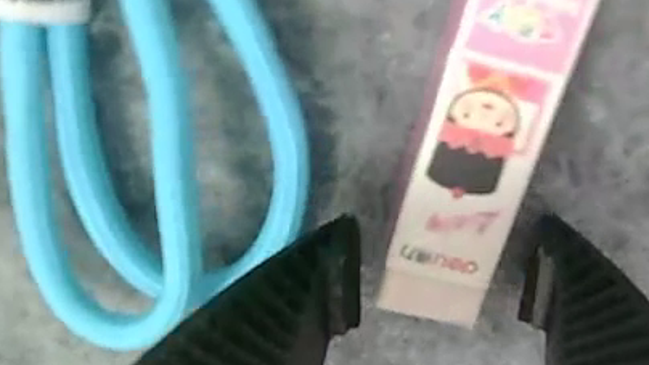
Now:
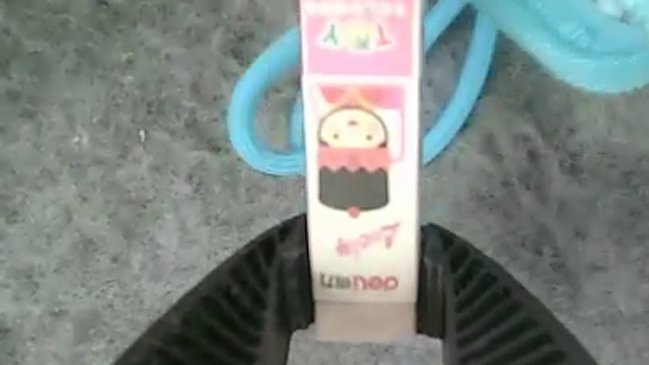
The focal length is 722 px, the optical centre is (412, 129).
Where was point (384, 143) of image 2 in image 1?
moved
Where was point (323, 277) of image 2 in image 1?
moved
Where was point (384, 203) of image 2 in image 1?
moved
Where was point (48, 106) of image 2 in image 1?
out of view
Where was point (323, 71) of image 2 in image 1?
moved
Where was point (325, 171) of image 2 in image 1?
moved
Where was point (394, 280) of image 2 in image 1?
moved
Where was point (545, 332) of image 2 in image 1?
on the gripper
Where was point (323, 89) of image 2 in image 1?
moved
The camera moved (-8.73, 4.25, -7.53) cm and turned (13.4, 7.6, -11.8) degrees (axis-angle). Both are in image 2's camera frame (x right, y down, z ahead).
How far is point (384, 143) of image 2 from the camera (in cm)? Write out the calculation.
In image 1: it moved, so can't triangulate
Depth by eye: about 11.4 cm
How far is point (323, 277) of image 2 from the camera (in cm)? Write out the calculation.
In image 1: it moved, so can't triangulate
Depth by eye: about 12.2 cm
